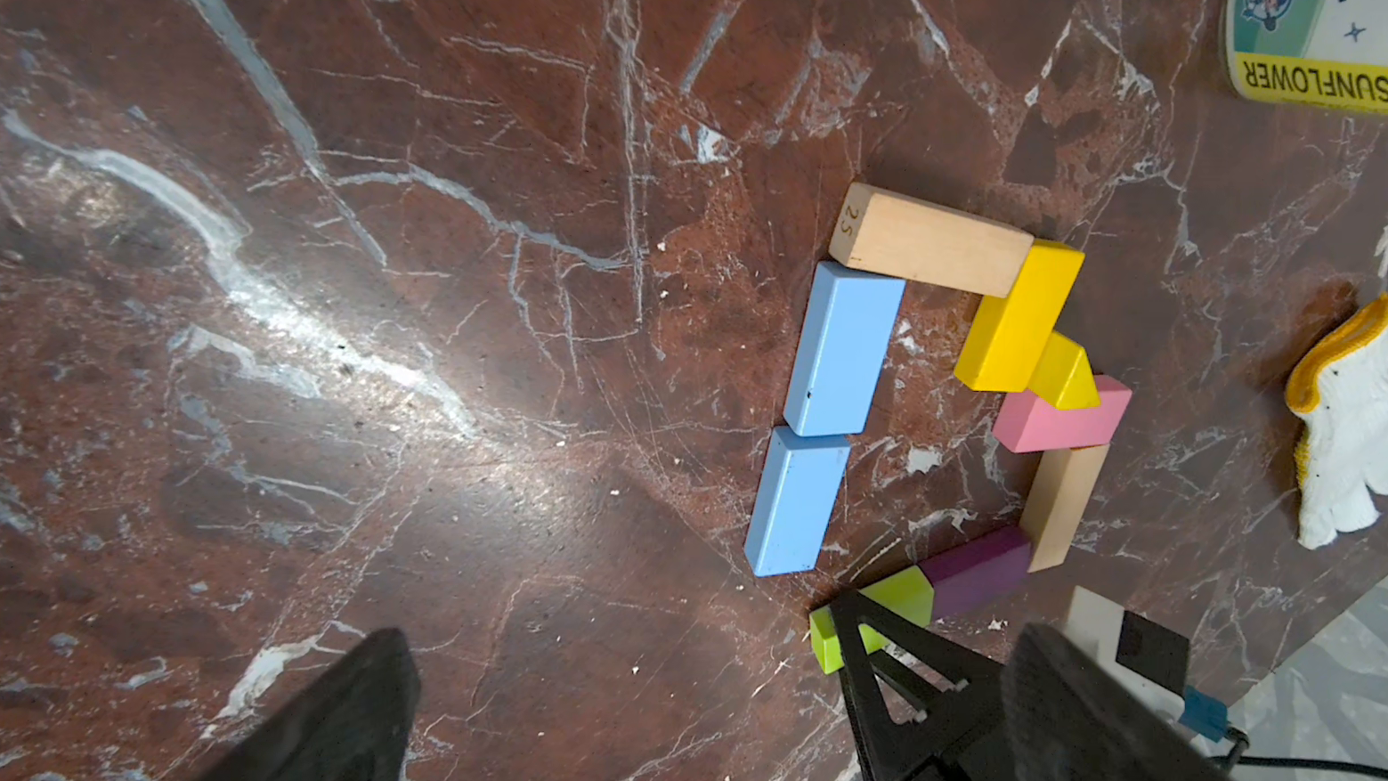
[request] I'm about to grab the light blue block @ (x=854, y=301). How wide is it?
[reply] roughly 3.2 cm
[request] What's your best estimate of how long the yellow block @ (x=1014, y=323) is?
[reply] roughly 6.0 cm
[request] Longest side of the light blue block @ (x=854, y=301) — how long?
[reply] roughly 6.1 cm
